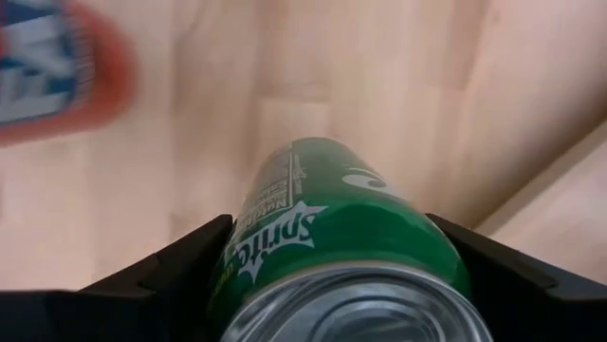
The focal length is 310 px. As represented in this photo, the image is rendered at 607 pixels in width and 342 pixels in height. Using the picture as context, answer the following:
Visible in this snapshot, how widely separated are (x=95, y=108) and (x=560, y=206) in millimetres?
276

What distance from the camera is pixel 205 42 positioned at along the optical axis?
172 millimetres

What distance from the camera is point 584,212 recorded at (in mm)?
186

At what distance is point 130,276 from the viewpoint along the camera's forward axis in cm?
6.3

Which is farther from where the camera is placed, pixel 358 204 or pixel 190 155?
pixel 190 155

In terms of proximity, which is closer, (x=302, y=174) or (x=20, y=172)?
(x=302, y=174)

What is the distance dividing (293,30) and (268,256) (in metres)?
0.153

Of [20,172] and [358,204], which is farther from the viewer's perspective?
[20,172]

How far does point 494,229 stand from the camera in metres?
0.182

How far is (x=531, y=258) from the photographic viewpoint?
7.1 centimetres

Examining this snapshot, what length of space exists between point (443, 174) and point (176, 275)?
196mm

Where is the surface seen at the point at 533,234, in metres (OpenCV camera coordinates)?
(0.140, 0.036, 0.184)

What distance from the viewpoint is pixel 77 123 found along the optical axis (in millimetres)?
171

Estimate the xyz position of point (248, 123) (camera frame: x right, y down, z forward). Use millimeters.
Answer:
(-32, -30, 186)

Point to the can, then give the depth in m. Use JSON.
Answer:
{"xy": [346, 241], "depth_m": 0.060}

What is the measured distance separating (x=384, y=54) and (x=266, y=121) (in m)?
0.084

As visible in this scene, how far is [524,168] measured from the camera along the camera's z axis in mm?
224

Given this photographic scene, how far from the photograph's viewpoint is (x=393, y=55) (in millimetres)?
191
